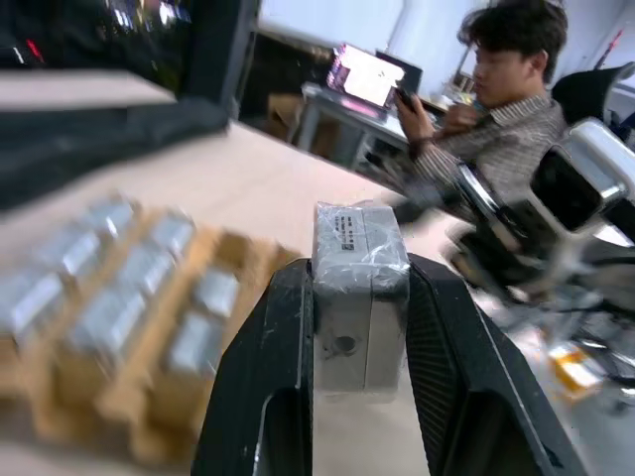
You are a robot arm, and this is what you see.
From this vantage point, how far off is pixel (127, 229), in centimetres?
Around 28.3 centimetres
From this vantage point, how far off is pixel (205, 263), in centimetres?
Around 27.7 centimetres
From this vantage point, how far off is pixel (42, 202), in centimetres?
Around 33.3 centimetres
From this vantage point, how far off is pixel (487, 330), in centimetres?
Around 6.7 centimetres
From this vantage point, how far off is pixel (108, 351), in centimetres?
Around 18.6 centimetres
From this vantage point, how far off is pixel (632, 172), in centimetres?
Around 16.4 centimetres
